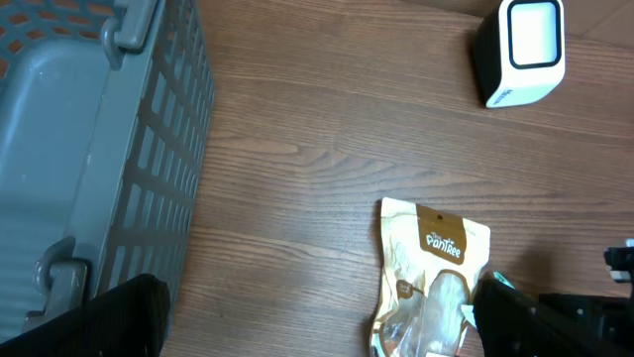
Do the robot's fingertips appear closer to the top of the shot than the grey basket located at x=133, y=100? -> No.
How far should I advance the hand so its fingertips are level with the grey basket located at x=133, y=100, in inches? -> Roughly 3.5in.
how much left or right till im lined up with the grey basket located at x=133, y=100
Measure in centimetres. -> 9.2cm left.
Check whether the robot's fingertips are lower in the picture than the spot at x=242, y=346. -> No.
